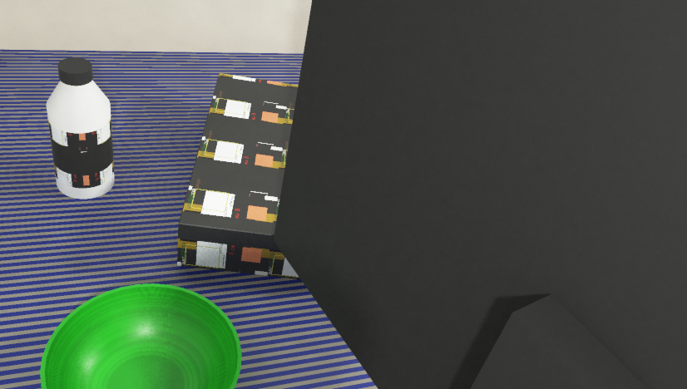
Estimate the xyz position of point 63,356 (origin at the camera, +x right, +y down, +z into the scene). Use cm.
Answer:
(-21.7, 12.6, 49.3)

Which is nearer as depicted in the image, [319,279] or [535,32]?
[535,32]

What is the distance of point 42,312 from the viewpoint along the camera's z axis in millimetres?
553

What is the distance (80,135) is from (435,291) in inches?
16.39

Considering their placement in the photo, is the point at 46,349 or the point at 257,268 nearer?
the point at 46,349

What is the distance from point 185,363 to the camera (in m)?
0.536

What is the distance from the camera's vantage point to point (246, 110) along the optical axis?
0.744 meters

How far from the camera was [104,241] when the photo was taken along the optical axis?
62.8 cm

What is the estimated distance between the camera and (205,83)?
87.9cm

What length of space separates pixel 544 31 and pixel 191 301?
39.0 centimetres

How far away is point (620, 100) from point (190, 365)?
0.419m

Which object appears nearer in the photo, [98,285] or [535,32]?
[535,32]

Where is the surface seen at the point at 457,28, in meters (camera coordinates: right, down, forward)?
(0.053, -0.077, 0.296)

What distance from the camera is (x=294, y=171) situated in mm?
466

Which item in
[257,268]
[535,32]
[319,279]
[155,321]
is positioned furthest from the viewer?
[257,268]

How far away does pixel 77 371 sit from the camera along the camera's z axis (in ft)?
1.643

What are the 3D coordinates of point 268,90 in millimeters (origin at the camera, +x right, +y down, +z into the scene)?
(-93, -129, 787)

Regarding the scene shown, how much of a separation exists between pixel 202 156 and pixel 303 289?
6.91 inches

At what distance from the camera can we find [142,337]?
54.3 cm

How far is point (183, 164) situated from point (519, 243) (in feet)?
1.711

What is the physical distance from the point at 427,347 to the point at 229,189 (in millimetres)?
319

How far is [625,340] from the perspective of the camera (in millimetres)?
258

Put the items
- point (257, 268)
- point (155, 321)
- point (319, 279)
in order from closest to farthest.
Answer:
point (319, 279)
point (155, 321)
point (257, 268)
